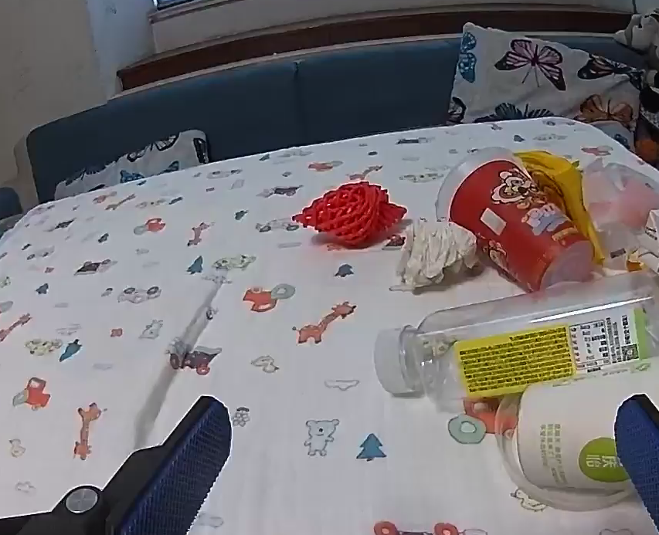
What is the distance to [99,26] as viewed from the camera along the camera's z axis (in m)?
1.459

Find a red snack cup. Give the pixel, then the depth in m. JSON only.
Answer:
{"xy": [519, 223], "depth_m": 0.321}

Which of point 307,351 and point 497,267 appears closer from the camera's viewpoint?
point 307,351

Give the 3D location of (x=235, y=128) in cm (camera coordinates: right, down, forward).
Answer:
(-30.5, -42.9, 143.1)

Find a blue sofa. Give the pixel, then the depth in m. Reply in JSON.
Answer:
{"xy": [295, 106], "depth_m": 1.396}

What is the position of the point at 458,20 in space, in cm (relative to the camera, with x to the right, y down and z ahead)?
(43.2, -89.8, 150.8)

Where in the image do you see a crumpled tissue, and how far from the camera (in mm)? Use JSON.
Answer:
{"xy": [436, 250], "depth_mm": 344}

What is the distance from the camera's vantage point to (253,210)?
0.554m

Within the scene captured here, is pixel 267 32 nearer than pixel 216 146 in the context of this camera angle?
No

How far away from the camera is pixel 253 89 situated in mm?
1389

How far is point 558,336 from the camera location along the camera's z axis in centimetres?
21.3

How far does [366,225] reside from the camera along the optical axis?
42.1 centimetres

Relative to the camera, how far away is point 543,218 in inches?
12.31

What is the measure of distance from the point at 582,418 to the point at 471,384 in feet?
0.243

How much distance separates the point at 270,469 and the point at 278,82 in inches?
51.78

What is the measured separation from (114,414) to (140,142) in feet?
4.403

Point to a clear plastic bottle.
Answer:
(519, 343)

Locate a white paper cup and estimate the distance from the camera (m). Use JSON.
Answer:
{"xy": [581, 436], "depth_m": 0.170}

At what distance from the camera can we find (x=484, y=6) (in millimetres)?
1674

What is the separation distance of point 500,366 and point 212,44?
1.737m

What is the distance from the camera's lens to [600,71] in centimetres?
117.5

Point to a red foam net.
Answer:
(354,212)

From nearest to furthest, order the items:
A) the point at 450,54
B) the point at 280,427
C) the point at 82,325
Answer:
1. the point at 280,427
2. the point at 82,325
3. the point at 450,54
